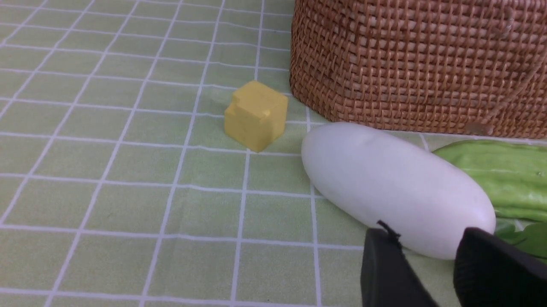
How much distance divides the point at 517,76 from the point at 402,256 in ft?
0.806

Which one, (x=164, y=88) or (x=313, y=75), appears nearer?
(x=313, y=75)

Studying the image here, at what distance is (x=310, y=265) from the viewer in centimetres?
22.6

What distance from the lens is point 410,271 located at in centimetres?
8.8

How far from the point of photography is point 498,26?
0.833 feet

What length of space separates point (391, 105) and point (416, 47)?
0.162 feet

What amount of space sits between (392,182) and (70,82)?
27.5cm

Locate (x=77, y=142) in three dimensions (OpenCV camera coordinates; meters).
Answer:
(-0.143, -0.011, 0.280)

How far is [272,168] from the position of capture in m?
0.278

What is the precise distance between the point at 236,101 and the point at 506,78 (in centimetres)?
19.4

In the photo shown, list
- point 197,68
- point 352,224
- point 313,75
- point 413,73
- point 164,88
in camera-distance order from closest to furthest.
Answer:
point 352,224 < point 413,73 < point 313,75 < point 164,88 < point 197,68

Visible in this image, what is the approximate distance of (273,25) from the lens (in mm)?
433

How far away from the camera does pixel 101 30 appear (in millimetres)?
391

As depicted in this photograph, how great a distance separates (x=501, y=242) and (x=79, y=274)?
0.663 ft

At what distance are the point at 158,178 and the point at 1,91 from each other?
6.50 inches

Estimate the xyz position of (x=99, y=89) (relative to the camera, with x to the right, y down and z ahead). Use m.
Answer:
(-0.147, -0.058, 0.324)

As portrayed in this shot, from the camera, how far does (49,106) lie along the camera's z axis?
30.4cm

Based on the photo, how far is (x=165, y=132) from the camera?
295mm

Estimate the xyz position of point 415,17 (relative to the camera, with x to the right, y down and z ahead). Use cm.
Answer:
(9.1, -9.2, 25.3)

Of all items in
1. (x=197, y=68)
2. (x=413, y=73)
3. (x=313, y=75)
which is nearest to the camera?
(x=413, y=73)

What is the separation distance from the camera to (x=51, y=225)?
0.230 metres

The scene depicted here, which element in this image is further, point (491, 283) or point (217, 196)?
point (217, 196)
